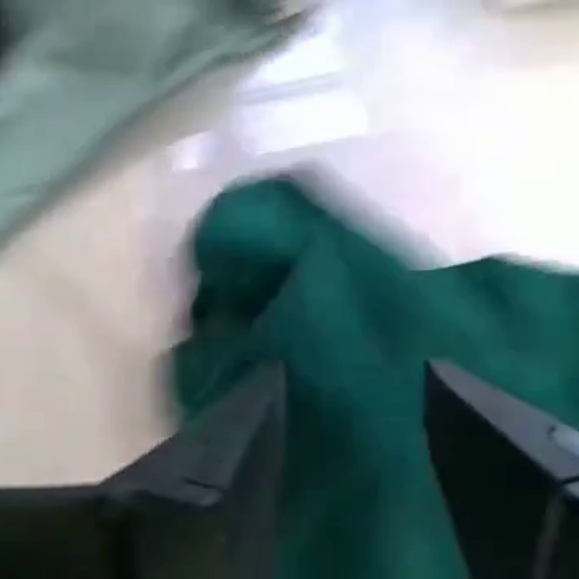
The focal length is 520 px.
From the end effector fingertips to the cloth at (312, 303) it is 13cm.
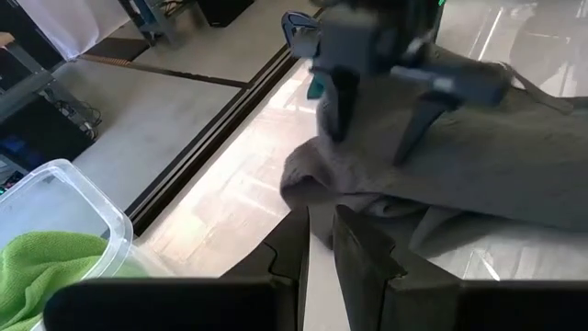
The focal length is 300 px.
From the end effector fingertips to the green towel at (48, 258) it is 30cm.
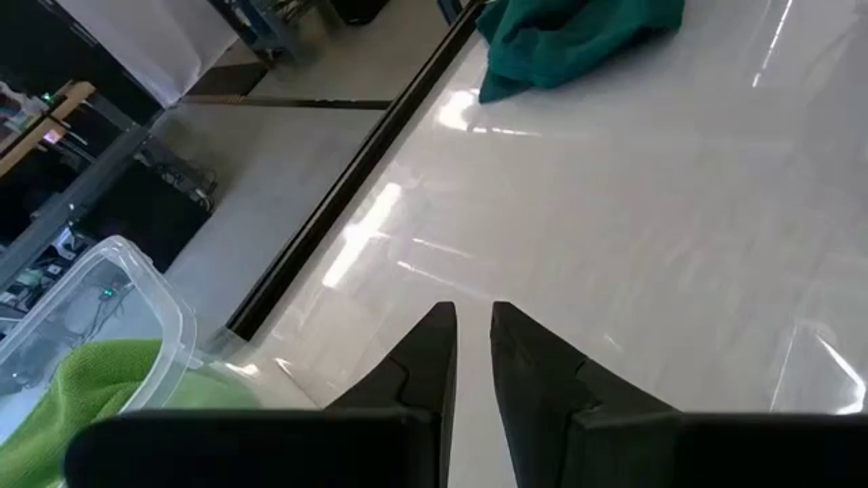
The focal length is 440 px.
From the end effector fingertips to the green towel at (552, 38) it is 36cm.
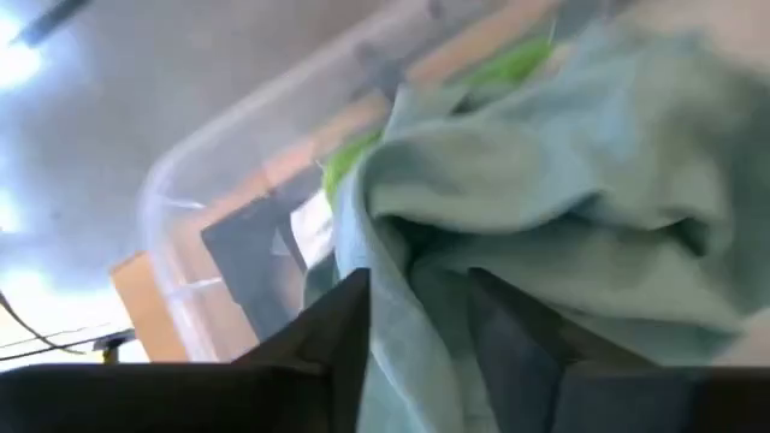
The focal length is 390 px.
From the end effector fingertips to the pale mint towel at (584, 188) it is 6cm.
